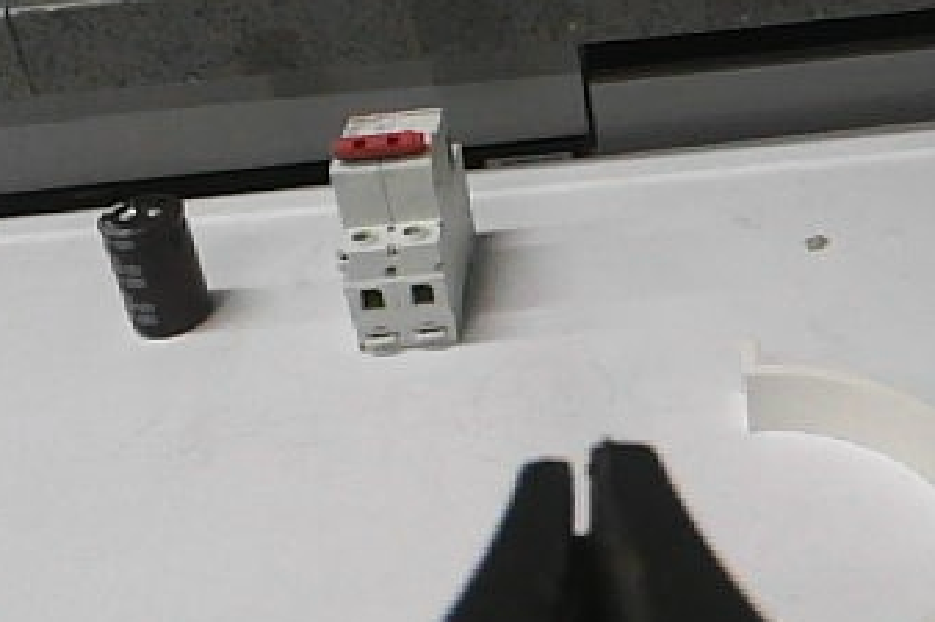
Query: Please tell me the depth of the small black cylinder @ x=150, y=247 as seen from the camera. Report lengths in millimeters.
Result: 491mm
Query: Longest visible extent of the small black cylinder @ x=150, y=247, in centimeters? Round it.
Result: 5cm
